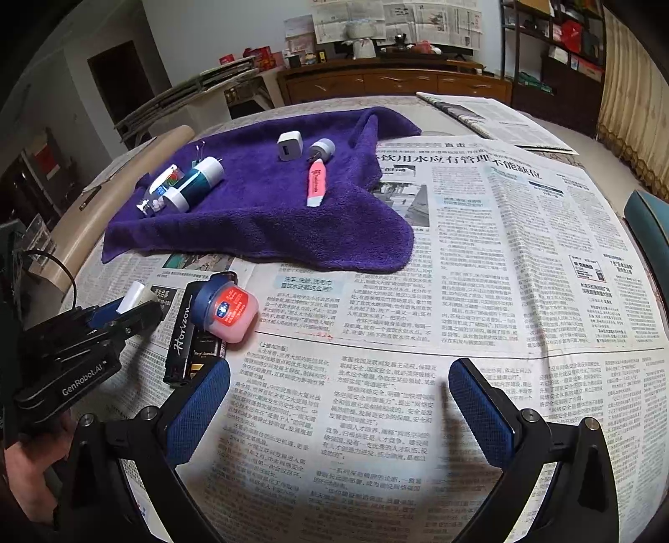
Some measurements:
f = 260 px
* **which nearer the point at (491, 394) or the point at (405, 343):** the point at (491, 394)
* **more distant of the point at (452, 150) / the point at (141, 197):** the point at (141, 197)
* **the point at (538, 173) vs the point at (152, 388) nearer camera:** the point at (152, 388)
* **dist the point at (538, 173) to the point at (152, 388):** 16.3 in
